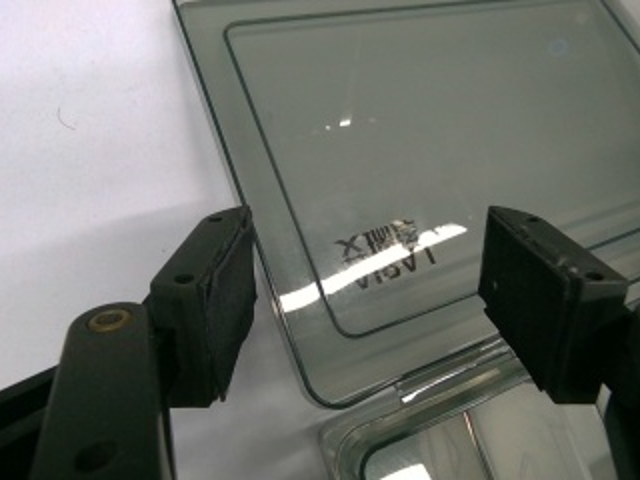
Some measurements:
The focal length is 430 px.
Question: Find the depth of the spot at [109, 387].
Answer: Its depth is about 2.3 inches.

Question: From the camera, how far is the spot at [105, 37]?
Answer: Looks like 5.3 inches.

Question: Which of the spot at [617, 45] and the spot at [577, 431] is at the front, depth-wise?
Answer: Closer: the spot at [577, 431]

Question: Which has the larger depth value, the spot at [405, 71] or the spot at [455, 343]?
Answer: That would be the spot at [405, 71].

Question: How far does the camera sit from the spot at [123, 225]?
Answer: It's about 4.8 inches away.

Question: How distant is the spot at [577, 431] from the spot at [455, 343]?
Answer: I'd say 2.2 inches.

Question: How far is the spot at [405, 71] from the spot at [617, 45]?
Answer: About 4.3 inches apart.

